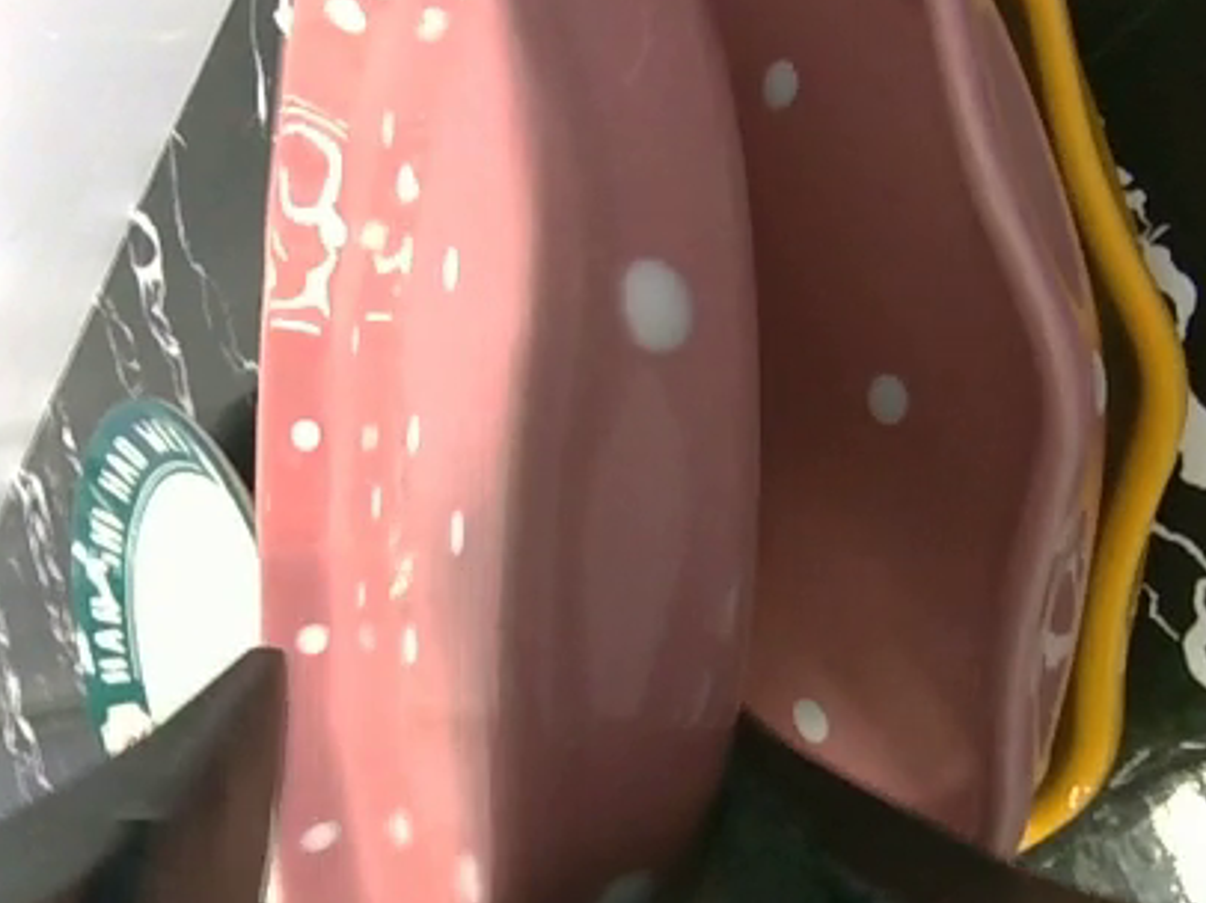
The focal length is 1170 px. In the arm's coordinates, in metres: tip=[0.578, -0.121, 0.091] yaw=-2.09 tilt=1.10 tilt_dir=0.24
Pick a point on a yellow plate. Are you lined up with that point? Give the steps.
Yellow plate: at (1136, 325)
Where the gripper would land, going straight down: (835, 590)
Gap right in the picture ≈ 0.058 m
Gap up in the picture ≈ 0.044 m
Picture right, in the arm's axes = (cos(yaw), sin(yaw)) = (cos(-2.09), sin(-2.09)) = (-0.496, -0.868)
Picture up, in the arm's axes = (-sin(yaw), cos(yaw)) = (0.868, -0.496)
Move = gap right × picture right + gap up × picture up = 0.058 × (-0.496, -0.868) + 0.044 × (0.868, -0.496) = (0.009, -0.072) m
Target = tip + move = (0.578, -0.121) + (0.009, -0.072) = (0.587, -0.193) m
Length of the move = √(0.009² + (-0.072)²) = 0.073 m
Lined up (within 0.02 m)? 0.073 ≥ 0.02, so no
